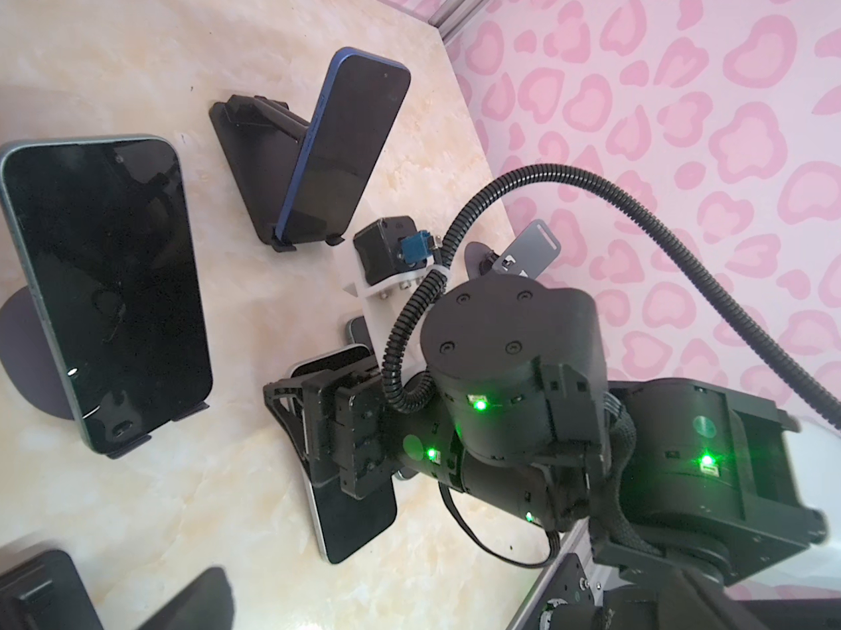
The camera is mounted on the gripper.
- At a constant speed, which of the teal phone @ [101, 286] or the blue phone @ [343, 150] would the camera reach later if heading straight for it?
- The blue phone.
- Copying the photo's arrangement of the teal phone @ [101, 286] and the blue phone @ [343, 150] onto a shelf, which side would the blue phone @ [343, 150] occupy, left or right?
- Right.
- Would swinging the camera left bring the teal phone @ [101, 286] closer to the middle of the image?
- Yes.
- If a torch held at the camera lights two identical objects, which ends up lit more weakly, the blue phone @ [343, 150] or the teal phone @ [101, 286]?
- The blue phone.
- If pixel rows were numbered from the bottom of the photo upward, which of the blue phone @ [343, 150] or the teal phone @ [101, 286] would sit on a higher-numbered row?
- The blue phone.
